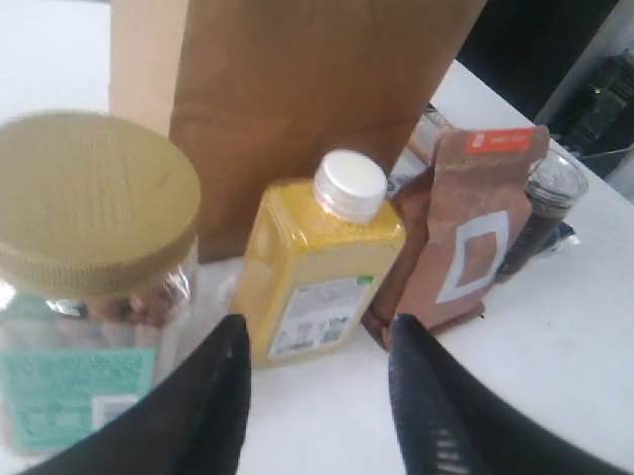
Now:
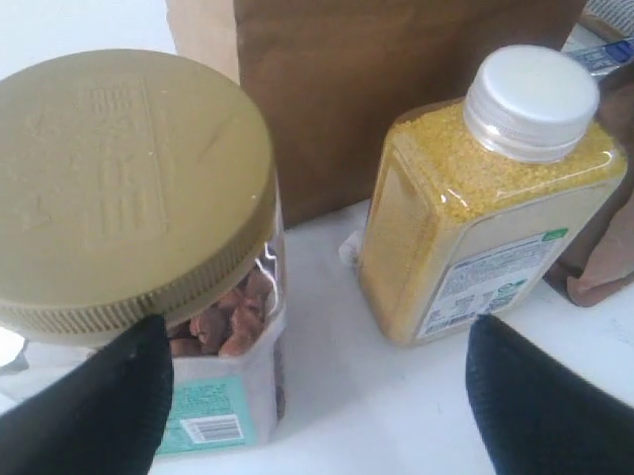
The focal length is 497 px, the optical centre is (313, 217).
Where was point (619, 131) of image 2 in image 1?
[411, 221]
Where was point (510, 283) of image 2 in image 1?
[338, 317]
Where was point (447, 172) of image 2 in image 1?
[298, 220]
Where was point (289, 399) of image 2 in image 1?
hidden
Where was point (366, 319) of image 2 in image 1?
hidden
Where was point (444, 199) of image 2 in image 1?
[294, 237]
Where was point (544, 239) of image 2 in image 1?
[358, 282]
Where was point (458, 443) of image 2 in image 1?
[285, 439]
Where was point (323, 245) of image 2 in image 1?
[204, 284]
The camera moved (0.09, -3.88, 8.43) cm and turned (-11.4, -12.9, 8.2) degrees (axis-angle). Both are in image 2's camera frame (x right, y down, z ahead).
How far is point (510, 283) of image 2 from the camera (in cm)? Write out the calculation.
Same point in image 1: (338, 317)
Lens distortion: small
Without the rotation = (338, 317) rotated by (11.4, 12.9, -8.2) degrees = (459, 206)
Disparity in y = 206 - 283 = -77 px
Pixels from centre = 206 - 217 = -11 px
Depth = (focal length * move down - pixels from centre * move ahead) / disparity = (497 * (-3.88) - (-11) * 8.43) / (-77) = (-1928.36 - (-92.73)) / (-77) = -1835.63 / (-77) = 23.8 cm
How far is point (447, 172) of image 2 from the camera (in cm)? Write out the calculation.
Same point in image 1: (298, 220)
Lens distortion: small
Without the rotation = (298, 220) rotated by (11.4, 12.9, -8.2) degrees = (405, 113)
Disparity in y = 113 - 172 = -59 px
Pixels from centre = 113 - 217 = -104 px
Depth = (focal length * move down - pixels from centre * move ahead) / disparity = (497 * (-3.88) - (-104) * 8.43) / (-59) = (-1928.36 - (-876.72)) / (-59) = -1051.64 / (-59) = 17.8 cm
